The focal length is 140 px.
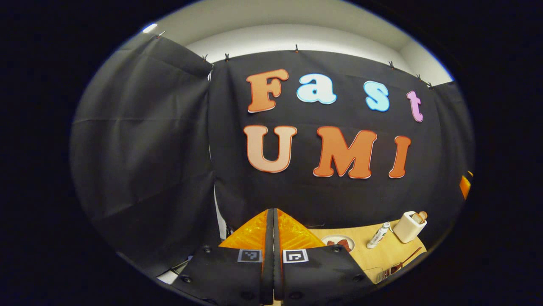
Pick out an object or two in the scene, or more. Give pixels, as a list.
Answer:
- cream rectangular chopstick holder [408, 227]
- light wooden table [382, 257]
- rounded wooden spoon handle [411, 256]
- green cap [386, 225]

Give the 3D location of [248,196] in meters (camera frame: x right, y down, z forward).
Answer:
(-0.167, 0.344, 0.939)

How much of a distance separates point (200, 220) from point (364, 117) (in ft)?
4.250

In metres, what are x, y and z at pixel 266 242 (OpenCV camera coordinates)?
(-0.003, 0.073, 0.080)

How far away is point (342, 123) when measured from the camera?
0.645 metres

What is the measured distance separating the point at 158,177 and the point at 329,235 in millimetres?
956

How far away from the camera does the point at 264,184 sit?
0.859m

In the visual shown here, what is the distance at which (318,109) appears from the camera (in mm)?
683

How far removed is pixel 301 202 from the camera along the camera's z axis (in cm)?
78.4

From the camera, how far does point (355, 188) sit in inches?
25.56

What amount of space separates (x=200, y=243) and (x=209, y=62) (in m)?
1.713

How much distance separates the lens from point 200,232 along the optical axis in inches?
29.76

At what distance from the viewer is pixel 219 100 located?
874 millimetres

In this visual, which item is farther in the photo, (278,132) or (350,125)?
(278,132)

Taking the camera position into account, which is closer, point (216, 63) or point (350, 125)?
point (350, 125)

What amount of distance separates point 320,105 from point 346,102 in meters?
0.158

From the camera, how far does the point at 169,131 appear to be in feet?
1.806
